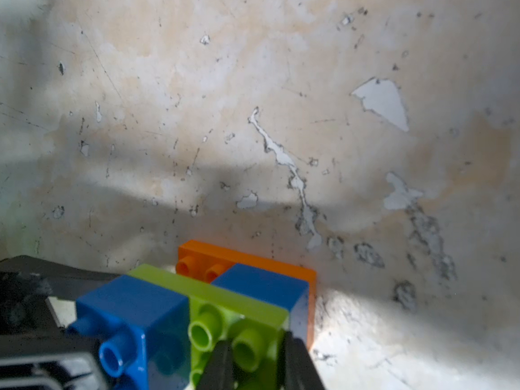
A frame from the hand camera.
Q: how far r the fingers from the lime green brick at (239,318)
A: ~1.7 cm
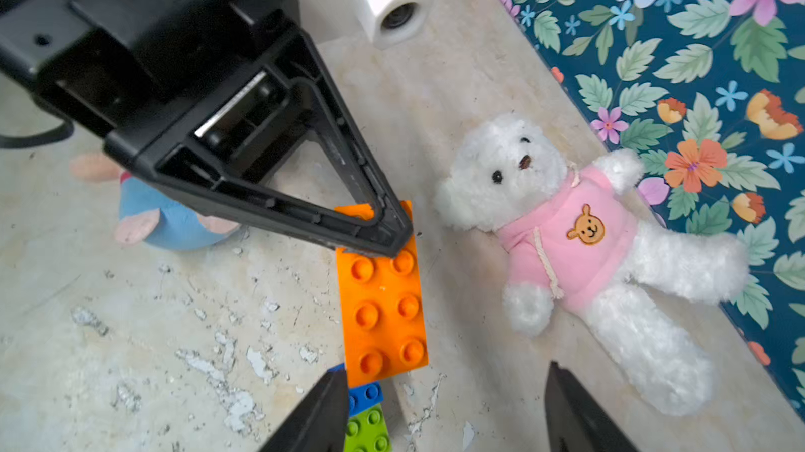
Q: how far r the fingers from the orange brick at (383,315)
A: ~3.9 cm
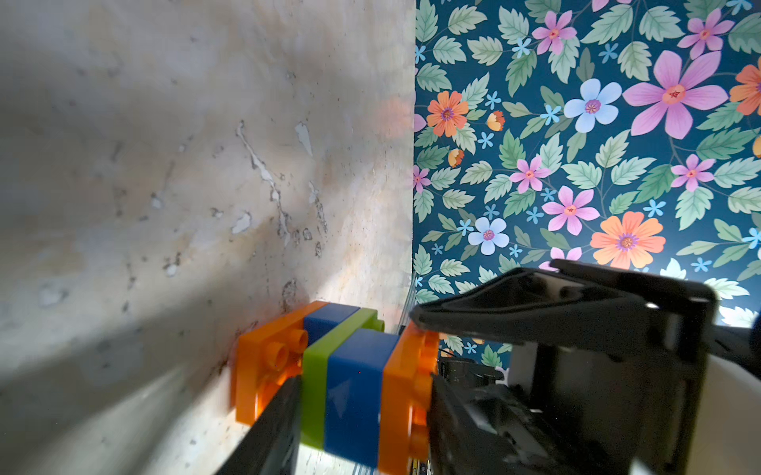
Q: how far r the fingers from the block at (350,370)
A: ~1.5 cm
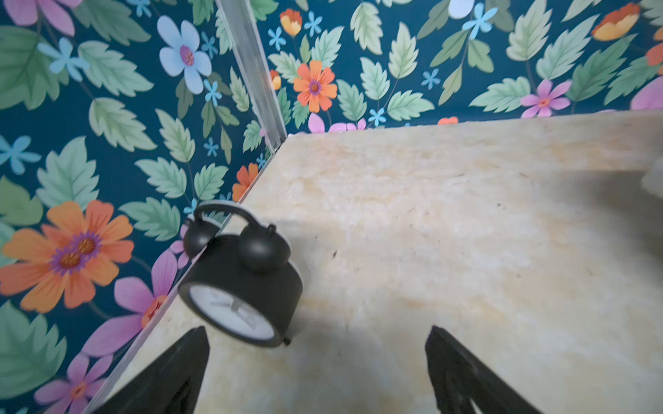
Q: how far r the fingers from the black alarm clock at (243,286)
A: ~7.6 cm
